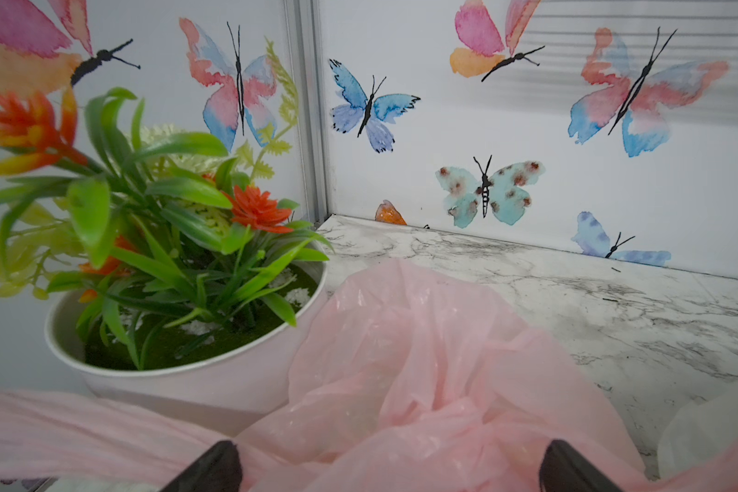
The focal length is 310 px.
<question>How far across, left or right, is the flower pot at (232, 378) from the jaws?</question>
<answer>left by 66 mm</answer>
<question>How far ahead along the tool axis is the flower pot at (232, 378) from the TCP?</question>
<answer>around 39 mm</answer>
